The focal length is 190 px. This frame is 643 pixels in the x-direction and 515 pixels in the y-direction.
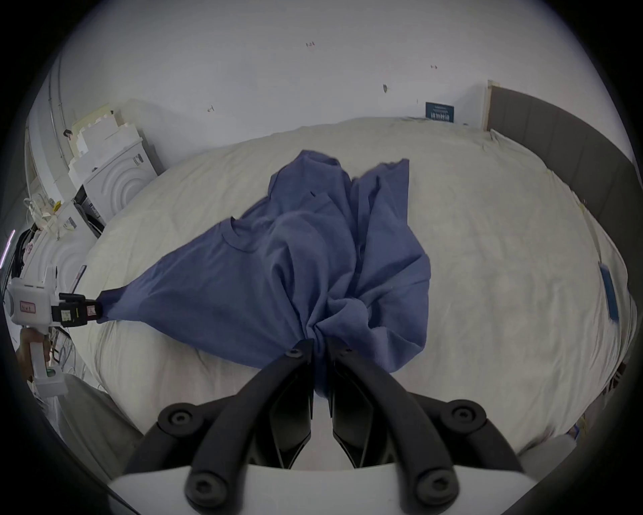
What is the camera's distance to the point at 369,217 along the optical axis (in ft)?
0.699

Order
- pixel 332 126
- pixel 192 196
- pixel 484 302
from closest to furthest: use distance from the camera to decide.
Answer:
pixel 484 302 < pixel 192 196 < pixel 332 126

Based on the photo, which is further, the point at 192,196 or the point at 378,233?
the point at 192,196

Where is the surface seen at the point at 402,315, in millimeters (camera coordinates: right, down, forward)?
(68, 48, 147)

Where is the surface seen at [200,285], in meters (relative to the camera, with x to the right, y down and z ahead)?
(-0.153, 0.035, 0.208)

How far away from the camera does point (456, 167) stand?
336 millimetres

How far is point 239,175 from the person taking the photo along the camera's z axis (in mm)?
450

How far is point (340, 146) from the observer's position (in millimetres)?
480

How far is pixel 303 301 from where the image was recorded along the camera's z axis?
16.0cm

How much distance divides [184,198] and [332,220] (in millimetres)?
492

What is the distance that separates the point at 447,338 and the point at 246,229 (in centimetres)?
28.5

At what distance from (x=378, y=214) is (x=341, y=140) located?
0.449 meters

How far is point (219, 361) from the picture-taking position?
15.7 cm

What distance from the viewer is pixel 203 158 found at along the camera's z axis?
79.2 centimetres

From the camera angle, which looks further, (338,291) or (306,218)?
(306,218)

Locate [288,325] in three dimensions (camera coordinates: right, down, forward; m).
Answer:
(-0.030, 0.060, 0.161)

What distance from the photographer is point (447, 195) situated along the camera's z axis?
27.3 cm

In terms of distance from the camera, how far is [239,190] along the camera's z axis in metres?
0.383

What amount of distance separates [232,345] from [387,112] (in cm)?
111.8

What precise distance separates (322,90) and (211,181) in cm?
73.7

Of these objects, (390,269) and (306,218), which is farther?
(306,218)

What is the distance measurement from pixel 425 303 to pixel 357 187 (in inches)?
7.04

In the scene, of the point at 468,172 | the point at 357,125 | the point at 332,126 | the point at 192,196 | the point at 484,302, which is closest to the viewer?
the point at 484,302
